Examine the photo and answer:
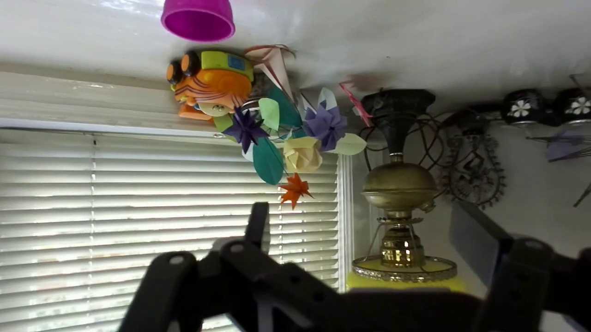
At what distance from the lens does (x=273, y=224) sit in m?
0.66

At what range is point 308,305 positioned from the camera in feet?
0.27

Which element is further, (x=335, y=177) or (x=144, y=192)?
(x=335, y=177)

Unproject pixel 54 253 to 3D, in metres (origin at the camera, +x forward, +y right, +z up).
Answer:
(0.504, -0.361, -0.127)

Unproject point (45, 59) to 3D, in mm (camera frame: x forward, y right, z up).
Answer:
(432, -321, 139)

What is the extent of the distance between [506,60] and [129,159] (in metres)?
0.57

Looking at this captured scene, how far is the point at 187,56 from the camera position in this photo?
0.40m

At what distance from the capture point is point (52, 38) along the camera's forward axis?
37.4 cm

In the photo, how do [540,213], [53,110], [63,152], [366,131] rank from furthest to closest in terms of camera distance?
[540,213] > [366,131] > [63,152] > [53,110]

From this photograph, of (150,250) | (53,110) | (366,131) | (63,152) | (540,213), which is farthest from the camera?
(540,213)

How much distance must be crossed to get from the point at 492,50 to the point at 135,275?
2.015 feet

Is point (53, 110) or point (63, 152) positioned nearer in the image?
point (53, 110)

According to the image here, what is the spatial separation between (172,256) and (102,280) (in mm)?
523

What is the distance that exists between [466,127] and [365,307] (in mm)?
831

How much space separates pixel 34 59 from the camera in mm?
431

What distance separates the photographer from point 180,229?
23.01 inches

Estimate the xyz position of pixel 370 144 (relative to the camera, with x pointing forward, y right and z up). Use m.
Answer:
(0.706, 0.152, 0.050)

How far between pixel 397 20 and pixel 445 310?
0.32 metres

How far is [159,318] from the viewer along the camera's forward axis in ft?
0.27

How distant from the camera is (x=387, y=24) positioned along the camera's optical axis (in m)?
0.35

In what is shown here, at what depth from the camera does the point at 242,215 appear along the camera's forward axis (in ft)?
2.06

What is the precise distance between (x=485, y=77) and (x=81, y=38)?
544 mm

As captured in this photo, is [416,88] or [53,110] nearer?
[53,110]
